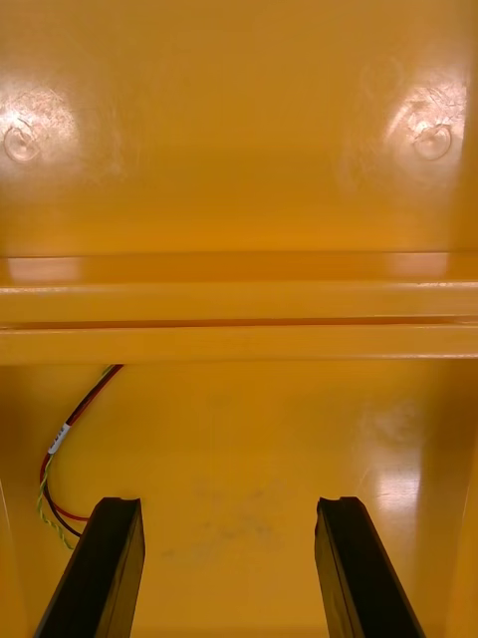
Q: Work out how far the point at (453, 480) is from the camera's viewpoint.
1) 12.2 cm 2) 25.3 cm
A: 2)
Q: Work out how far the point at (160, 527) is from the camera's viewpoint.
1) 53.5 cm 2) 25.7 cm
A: 2)
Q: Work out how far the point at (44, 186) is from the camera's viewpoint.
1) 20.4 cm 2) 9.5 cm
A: 1)
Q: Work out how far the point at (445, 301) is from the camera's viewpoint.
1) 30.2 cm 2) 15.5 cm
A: 2)
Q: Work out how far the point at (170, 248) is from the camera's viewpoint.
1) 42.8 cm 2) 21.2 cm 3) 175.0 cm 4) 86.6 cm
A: 2)
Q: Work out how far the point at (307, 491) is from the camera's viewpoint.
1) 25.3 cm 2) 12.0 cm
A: 1)
